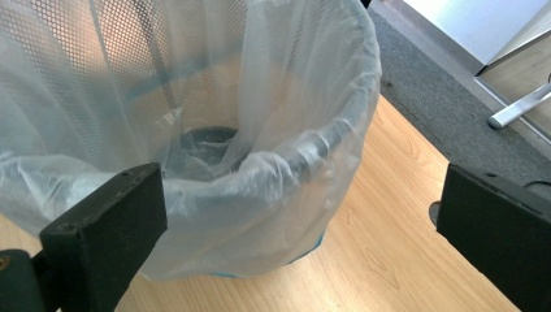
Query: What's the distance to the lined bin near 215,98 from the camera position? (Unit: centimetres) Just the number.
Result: 36.9
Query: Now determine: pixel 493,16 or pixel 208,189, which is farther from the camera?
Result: pixel 493,16
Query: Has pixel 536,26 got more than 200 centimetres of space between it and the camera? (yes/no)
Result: No.
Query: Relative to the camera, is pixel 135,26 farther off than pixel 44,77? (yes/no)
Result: Yes.
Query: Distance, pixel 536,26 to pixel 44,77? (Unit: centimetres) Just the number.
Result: 193.2
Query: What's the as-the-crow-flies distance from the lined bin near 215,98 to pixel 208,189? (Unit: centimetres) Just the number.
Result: 27.6
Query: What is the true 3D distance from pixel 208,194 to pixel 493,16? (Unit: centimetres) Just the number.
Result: 175.9
